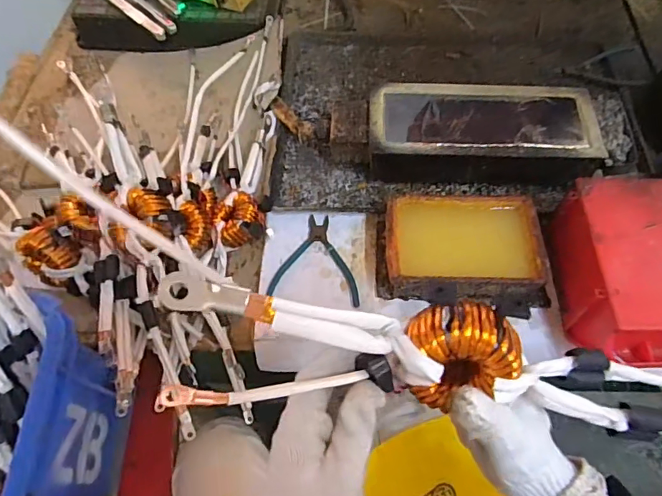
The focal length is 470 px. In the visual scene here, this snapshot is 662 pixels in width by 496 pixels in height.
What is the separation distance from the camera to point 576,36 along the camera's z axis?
874 millimetres

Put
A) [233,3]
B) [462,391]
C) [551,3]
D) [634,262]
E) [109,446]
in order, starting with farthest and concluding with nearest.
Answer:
[551,3] > [233,3] > [109,446] > [634,262] > [462,391]

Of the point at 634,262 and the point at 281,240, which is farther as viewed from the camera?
the point at 281,240

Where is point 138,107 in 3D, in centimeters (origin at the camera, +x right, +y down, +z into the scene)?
(-32.7, -24.8, 85.6)

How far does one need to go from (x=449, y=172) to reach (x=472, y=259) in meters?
0.141

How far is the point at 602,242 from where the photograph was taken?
0.528 metres

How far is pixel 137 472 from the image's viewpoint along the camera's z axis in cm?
62.5

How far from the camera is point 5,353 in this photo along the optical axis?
21.92 inches

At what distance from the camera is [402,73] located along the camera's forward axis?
0.849m

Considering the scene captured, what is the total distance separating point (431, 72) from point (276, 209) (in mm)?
409

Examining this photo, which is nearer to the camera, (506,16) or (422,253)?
(422,253)

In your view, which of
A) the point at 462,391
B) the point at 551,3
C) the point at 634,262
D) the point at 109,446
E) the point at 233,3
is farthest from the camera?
the point at 551,3

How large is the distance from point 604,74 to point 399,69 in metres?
0.385

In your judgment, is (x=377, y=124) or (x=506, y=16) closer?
(x=377, y=124)

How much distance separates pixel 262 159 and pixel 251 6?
1.153 ft

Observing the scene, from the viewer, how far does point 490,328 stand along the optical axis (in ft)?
0.919

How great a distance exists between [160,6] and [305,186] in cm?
47.2

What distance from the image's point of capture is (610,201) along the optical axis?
55.1 centimetres

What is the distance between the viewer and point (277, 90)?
2.572 ft

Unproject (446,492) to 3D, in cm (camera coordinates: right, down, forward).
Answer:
(13.7, 28.3, 54.6)

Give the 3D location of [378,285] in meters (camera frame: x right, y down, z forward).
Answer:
(0.069, 0.051, 0.648)

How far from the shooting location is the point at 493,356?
0.285 m

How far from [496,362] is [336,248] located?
16.27 inches
